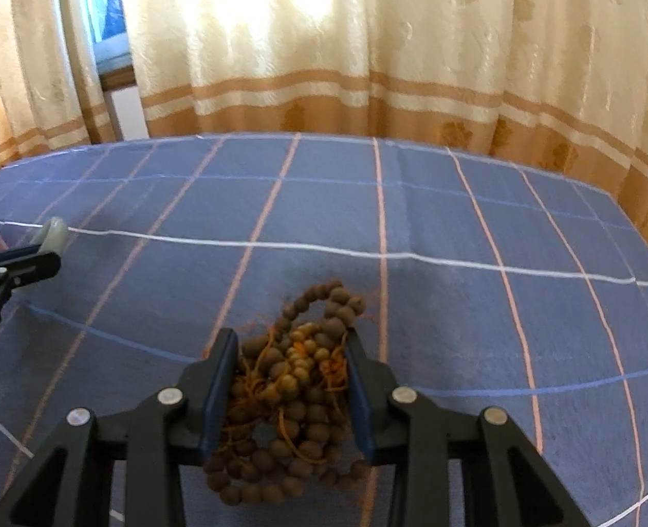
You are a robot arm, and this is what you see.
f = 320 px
Work out how far pixel (207,195) is from the camera's viewpoint. (in centimetres) Just the number. -> 26.5
Find the depth of pixel (196,1). (in centimetres) Just the number. -> 43.1
Find the depth of pixel (264,56). (in centimetres) Just the number. -> 54.0
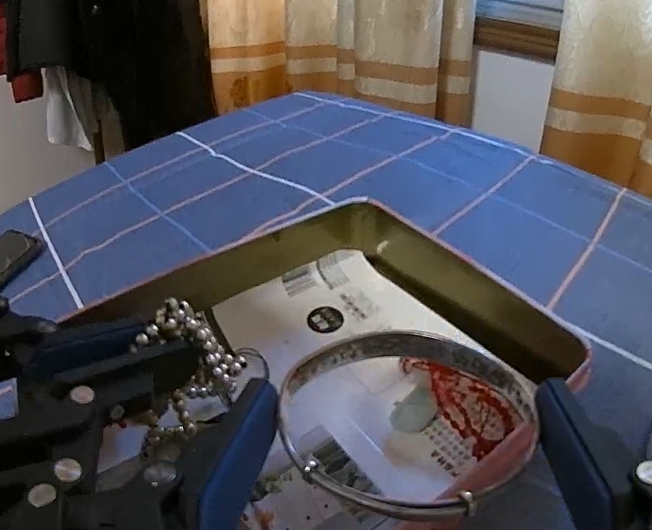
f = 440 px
Work out how far pixel (454,87) is from the camera's viewpoint. (in centimetres) Just the number. -> 75.0
Find the depth of pixel (181,132). (in centimetres) Just the number. -> 47.4
Find the depth of pixel (447,119). (in centimetres) Just the number. -> 78.8
